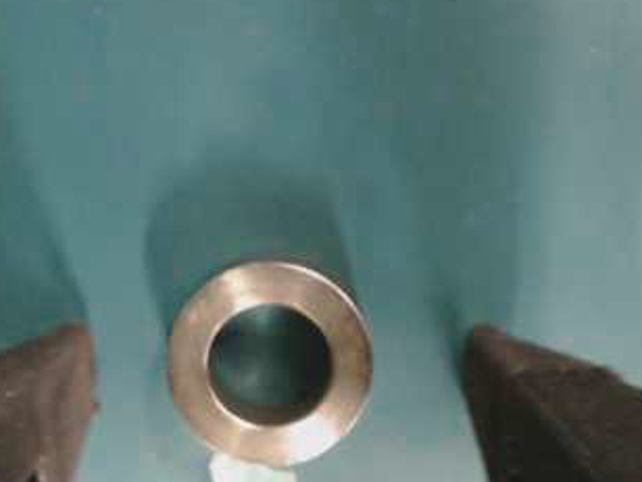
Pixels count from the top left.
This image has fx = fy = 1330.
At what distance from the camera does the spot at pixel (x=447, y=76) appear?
157 mm
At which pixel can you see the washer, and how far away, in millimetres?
(x=269, y=359), 162 mm
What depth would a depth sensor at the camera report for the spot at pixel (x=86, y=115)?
157 mm
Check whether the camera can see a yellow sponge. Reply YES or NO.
NO
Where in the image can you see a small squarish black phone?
I'd need a view that shows the small squarish black phone, and this one doesn't.
